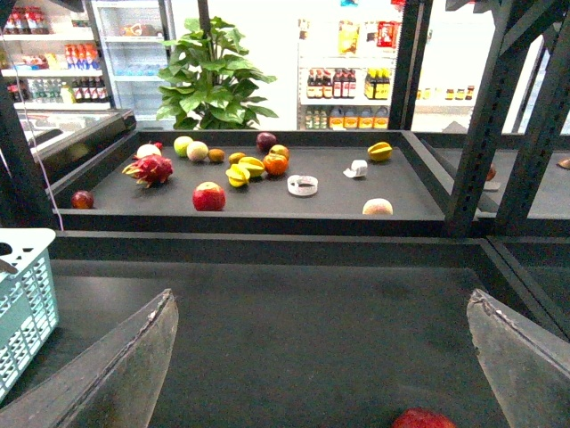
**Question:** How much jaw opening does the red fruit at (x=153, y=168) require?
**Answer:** roughly 9.2 centimetres

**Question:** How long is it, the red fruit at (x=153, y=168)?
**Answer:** Somewhere around 13.2 centimetres.

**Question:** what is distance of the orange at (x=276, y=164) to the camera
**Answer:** Maybe 123.1 centimetres.

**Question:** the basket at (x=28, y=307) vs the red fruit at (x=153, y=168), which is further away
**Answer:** Looks like the red fruit.

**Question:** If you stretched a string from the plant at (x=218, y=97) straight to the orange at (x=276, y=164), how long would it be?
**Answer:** Approximately 113.1 centimetres.

